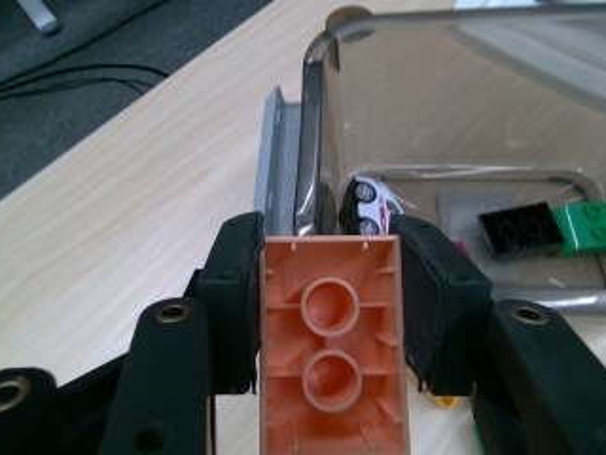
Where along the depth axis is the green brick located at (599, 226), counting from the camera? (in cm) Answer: 27.7 cm
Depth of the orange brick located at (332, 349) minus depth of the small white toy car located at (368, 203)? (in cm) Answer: -18.9 cm
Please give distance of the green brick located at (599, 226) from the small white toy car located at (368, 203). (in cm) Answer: 15.5 cm
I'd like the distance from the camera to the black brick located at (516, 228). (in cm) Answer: 28.0 cm
